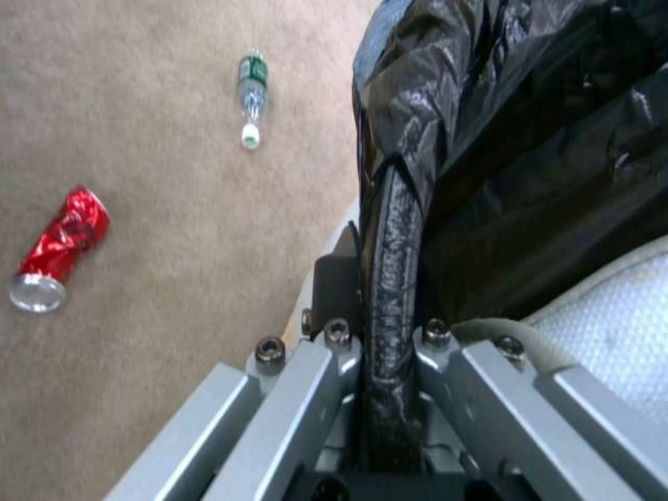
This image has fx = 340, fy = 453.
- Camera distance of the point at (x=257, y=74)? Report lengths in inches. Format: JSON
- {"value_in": 26.6}
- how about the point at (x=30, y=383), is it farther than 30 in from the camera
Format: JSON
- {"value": false}
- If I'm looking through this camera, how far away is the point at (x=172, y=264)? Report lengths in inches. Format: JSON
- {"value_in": 20.1}
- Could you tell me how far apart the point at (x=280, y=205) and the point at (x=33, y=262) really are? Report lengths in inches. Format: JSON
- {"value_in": 14.4}
